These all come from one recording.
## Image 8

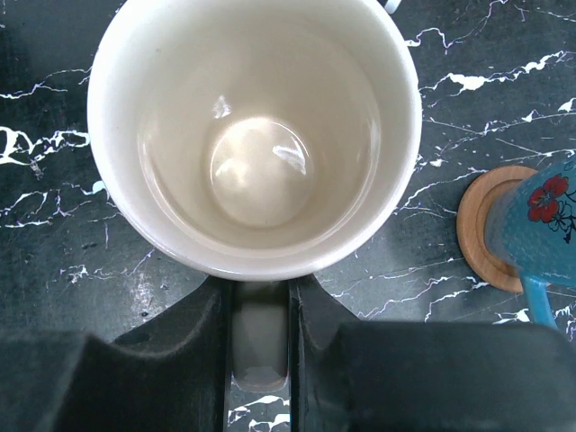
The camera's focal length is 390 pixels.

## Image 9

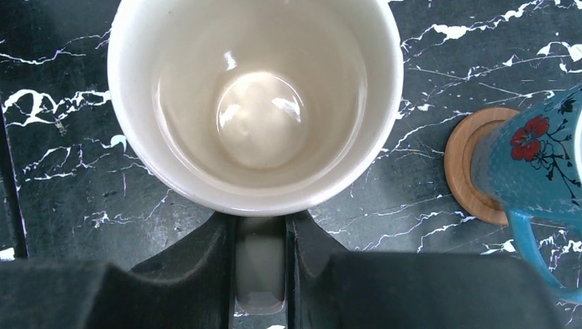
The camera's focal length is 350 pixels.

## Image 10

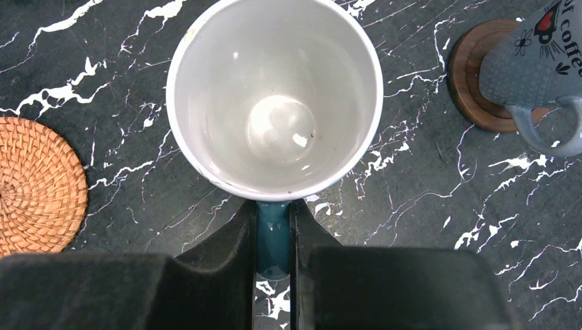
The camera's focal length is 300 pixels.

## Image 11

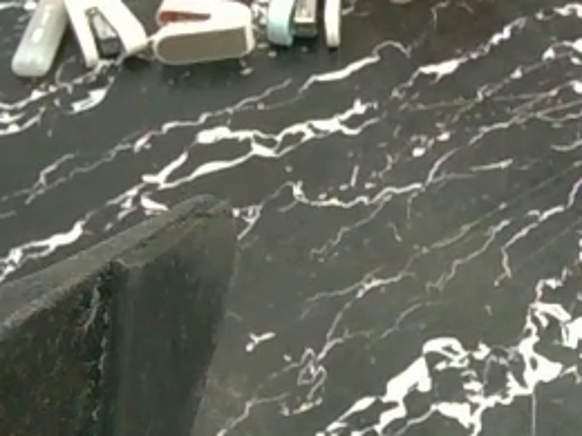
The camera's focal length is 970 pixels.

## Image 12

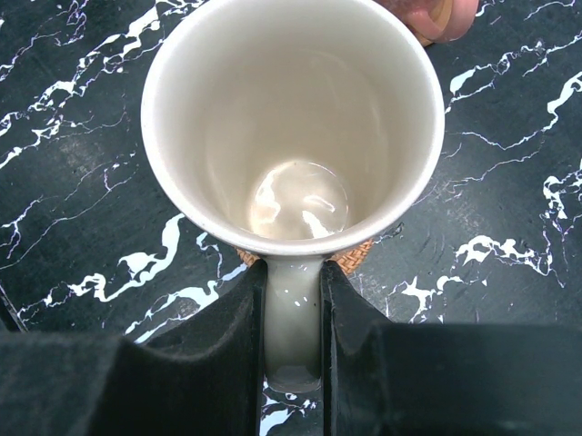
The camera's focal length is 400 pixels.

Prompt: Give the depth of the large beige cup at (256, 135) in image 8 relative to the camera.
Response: Around 15.4 centimeters.

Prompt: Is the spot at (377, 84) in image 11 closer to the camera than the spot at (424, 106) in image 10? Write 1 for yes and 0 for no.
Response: 0

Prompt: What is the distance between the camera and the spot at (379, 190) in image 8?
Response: Around 11.5 centimeters.

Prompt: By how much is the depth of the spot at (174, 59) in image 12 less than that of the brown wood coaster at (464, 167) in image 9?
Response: 13.4 centimeters.

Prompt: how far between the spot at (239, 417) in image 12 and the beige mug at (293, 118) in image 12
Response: Around 11.7 centimeters.

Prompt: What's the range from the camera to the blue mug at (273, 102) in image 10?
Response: Around 14.9 centimeters.

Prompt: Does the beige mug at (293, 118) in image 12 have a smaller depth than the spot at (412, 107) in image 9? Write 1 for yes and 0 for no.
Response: 1

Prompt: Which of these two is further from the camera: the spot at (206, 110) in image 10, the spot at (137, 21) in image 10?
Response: The spot at (137, 21) in image 10.

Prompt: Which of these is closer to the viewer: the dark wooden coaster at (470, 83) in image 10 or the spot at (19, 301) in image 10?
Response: The spot at (19, 301) in image 10.

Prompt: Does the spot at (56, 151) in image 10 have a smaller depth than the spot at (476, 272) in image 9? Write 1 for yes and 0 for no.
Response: 0

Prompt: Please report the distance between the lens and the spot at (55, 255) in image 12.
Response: Around 26.7 centimeters.

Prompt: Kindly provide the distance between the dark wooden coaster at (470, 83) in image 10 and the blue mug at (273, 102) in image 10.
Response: Around 17.0 centimeters.

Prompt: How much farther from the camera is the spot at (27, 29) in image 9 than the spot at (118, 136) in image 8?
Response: 13.4 centimeters.

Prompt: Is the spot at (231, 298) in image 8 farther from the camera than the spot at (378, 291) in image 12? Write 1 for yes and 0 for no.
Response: 0

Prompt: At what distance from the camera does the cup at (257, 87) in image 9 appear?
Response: Around 15.3 centimeters.

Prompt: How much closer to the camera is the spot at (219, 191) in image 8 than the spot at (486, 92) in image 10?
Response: 7.0 centimeters.

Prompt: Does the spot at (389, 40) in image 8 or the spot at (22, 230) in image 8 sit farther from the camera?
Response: The spot at (22, 230) in image 8.

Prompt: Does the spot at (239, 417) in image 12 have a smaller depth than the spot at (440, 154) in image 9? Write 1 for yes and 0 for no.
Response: 1

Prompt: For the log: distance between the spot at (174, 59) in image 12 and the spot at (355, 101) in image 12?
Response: Around 6.6 centimeters.

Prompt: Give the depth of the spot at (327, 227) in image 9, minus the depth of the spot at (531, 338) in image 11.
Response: -27.7 centimeters.

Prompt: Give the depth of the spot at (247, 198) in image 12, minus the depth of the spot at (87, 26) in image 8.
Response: -8.7 centimeters.

